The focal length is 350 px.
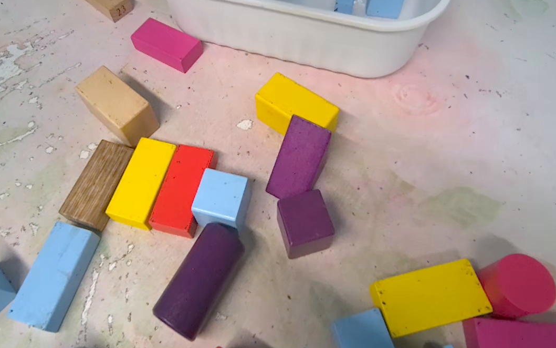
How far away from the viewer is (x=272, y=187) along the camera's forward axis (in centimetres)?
24.9

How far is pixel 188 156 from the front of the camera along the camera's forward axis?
0.833 ft

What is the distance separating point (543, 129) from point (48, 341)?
1.235 feet

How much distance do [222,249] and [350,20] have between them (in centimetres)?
17.1

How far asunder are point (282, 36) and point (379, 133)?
0.11m

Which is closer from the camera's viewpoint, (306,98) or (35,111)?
(306,98)

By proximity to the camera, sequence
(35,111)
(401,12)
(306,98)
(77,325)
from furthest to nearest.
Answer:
(401,12)
(35,111)
(306,98)
(77,325)

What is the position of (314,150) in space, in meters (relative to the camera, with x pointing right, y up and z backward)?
(0.024, 0.015, -0.244)

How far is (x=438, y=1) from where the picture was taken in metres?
0.26

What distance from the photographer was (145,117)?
0.26 m

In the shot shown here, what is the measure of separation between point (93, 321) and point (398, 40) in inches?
10.78

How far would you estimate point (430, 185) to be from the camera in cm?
26.6

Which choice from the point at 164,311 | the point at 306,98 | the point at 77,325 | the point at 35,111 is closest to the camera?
the point at 164,311

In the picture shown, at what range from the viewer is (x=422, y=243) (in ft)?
0.81

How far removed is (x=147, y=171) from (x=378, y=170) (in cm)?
16.9

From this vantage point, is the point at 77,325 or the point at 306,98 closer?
the point at 77,325

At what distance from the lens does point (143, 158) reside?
0.25m

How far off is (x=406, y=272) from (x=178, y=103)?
210 mm

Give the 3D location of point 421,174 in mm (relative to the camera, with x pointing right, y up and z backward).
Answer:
(103, 0, -270)

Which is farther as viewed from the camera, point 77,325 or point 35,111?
point 35,111

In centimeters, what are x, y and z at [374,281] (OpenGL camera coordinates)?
(6.0, -6.3, -23.6)

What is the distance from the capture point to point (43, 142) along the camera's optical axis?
27.6 centimetres

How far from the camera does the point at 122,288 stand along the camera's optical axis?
229 millimetres
